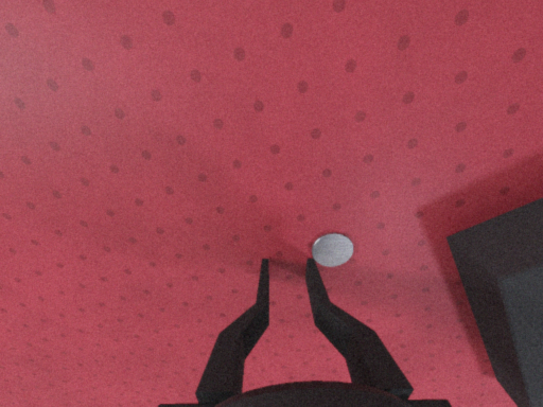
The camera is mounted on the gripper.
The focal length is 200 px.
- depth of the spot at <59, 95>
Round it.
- Roughly 3 in.
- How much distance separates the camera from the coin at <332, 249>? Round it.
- Approximately 4 in.
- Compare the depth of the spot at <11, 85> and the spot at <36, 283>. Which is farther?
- That's the spot at <36, 283>.
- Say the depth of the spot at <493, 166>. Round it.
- The camera is 4 in from the spot at <493, 166>.
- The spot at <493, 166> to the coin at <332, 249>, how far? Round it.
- roughly 3 in
